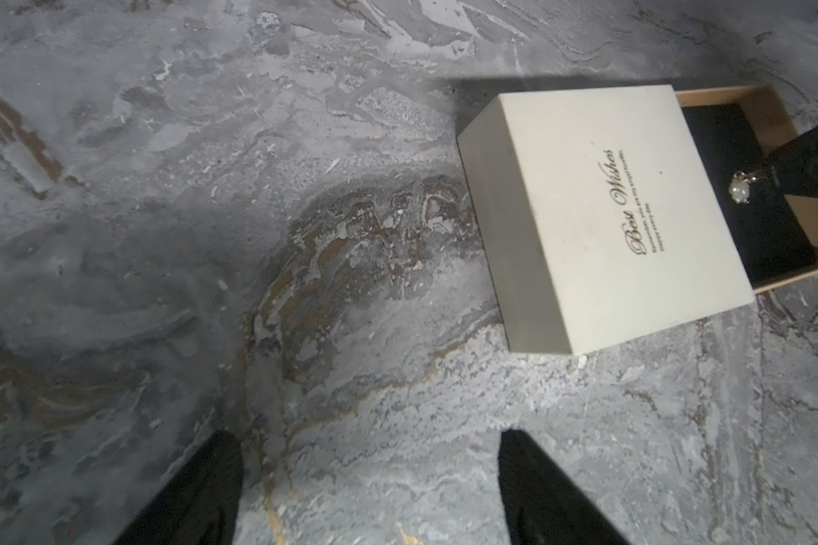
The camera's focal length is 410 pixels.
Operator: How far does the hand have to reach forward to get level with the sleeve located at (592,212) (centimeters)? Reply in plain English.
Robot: For the fingertips to be even with the sleeve located at (592,212), the arm must advance 7.6 cm.
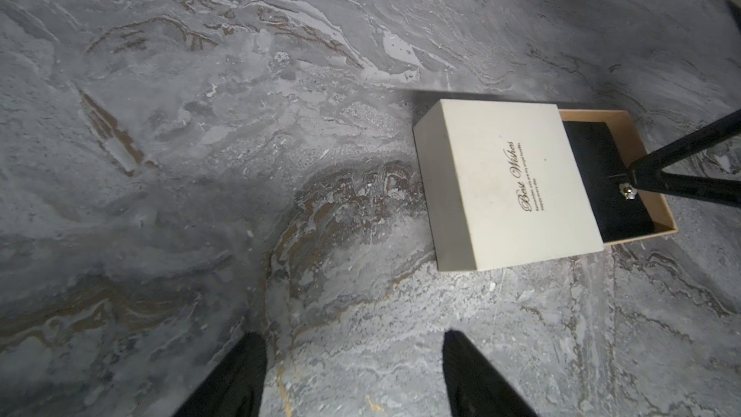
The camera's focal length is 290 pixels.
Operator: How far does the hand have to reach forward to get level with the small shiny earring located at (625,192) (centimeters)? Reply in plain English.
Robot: For the fingertips to be even with the small shiny earring located at (625,192), the arm must advance 12.0 cm.
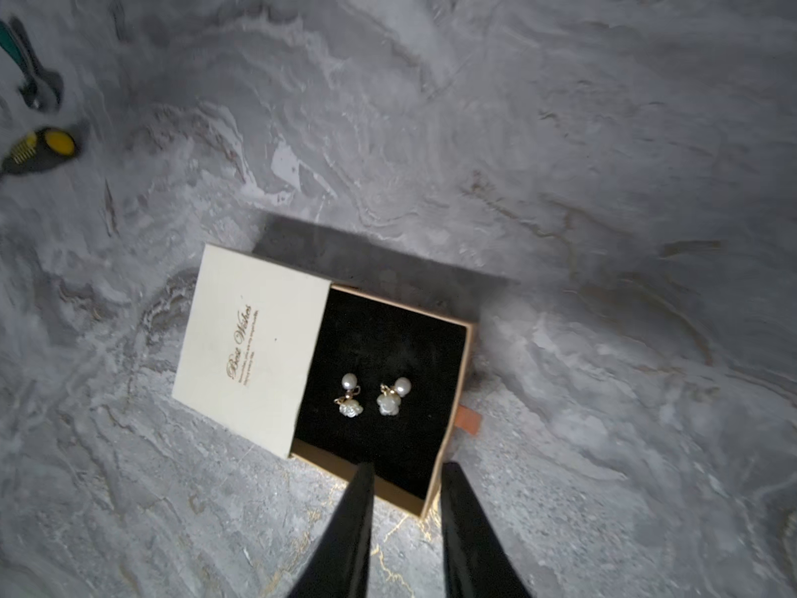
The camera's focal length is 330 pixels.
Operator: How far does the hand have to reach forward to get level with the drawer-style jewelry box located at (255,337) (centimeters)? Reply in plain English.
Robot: For the fingertips to be even with the drawer-style jewelry box located at (255,337), the arm must advance 9.1 cm.
